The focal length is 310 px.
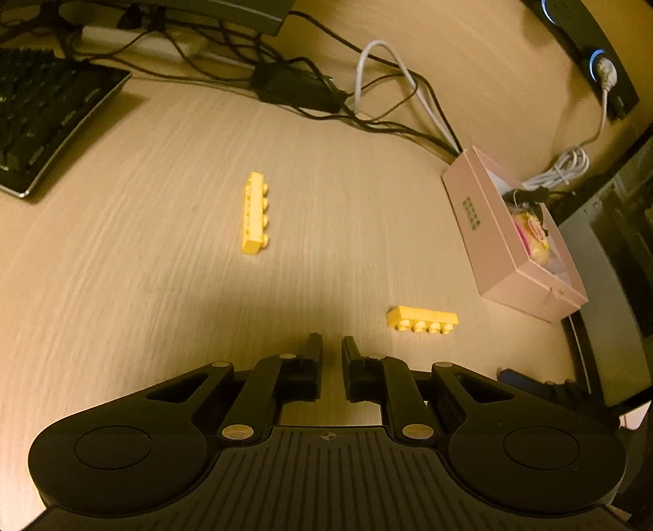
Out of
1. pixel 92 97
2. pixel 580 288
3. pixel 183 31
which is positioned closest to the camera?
pixel 92 97

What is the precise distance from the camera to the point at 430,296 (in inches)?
9.97

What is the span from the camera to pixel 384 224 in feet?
0.903

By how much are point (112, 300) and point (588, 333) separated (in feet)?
1.786

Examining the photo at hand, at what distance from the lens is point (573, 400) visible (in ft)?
0.599

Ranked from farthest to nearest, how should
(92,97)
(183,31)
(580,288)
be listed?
(580,288), (183,31), (92,97)

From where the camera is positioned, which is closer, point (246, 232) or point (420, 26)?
point (246, 232)

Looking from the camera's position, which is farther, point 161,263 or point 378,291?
point 378,291

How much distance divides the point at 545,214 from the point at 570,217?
6.5 centimetres

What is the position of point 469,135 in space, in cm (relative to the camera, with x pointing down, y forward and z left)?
(-20.8, 41.4, -21.8)

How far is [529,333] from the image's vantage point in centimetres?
31.1

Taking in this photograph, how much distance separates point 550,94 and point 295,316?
0.497 m

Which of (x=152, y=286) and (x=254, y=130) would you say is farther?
(x=254, y=130)

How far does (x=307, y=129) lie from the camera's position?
0.305 metres

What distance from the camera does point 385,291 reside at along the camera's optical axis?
231mm

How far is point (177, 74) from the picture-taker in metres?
0.260

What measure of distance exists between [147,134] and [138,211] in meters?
0.085

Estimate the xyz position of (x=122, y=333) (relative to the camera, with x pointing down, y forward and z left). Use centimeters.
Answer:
(3.3, 12.7, 10.4)

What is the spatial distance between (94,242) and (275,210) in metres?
0.129

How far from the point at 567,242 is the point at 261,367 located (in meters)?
0.541

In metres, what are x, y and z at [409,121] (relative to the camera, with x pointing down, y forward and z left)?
(-0.218, 0.408, -0.116)

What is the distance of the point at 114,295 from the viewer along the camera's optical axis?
134 mm

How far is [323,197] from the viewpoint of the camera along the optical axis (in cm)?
25.5
